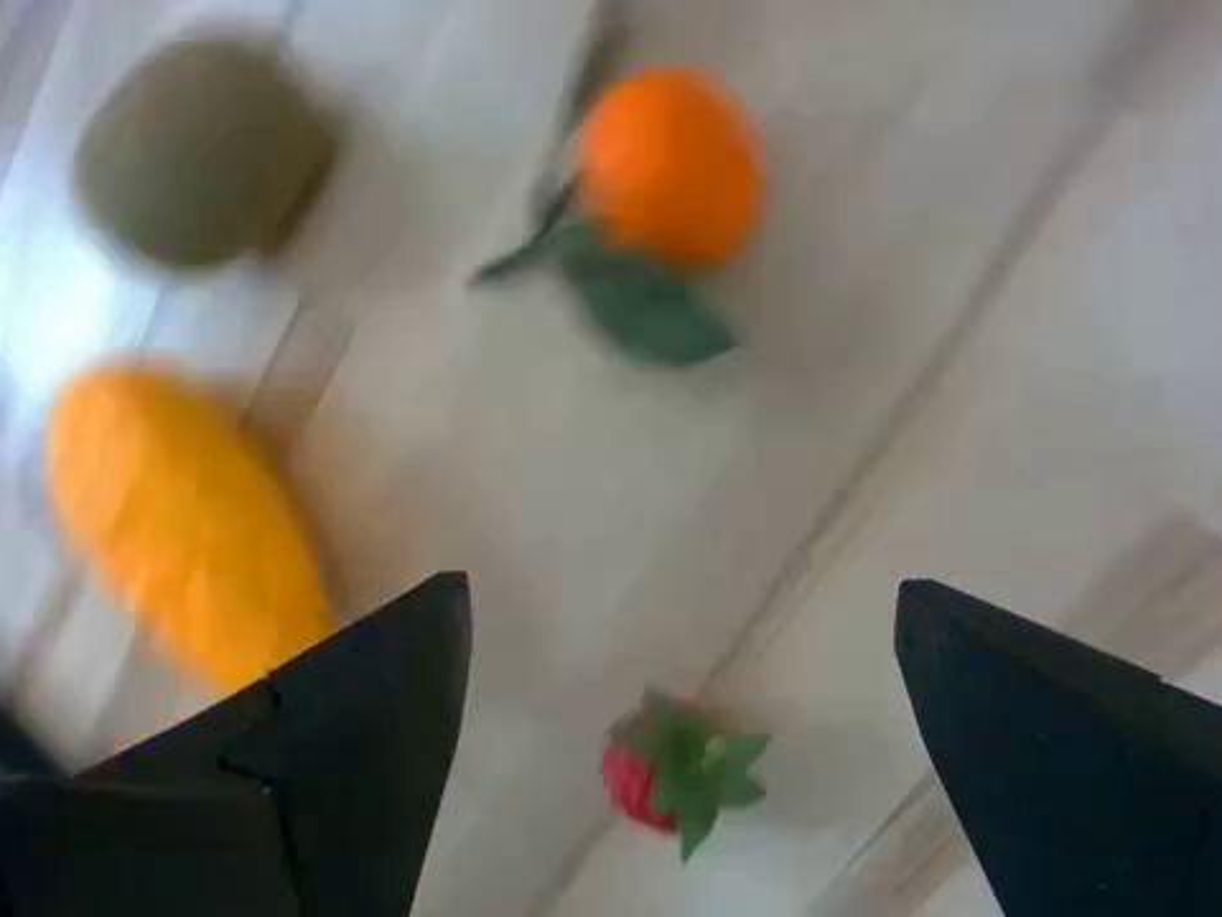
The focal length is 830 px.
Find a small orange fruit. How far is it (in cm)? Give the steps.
Pixel: (668, 143)
Edges: (670, 70), (670, 263)
Size in pixels = 263 - 70 = 193 px
Real size ~ 4.2 cm
Depth = focal length * real size / size in pixels = 830 * 4.2 / 193 = 18.1 cm
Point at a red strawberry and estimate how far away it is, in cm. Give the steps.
Pixel: (681, 762)
Edges: (624, 723), (737, 806)
Size in pixels = sqrt((737 - 624)**2 + (806 - 723)**2) = 140 px
Real size ~ 3.7 cm
Depth = focal length * real size / size in pixels = 830 * 3.7 / 140 = 21.9 cm
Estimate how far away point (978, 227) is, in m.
0.188
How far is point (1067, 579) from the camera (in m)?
0.188
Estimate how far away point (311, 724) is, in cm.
6.6
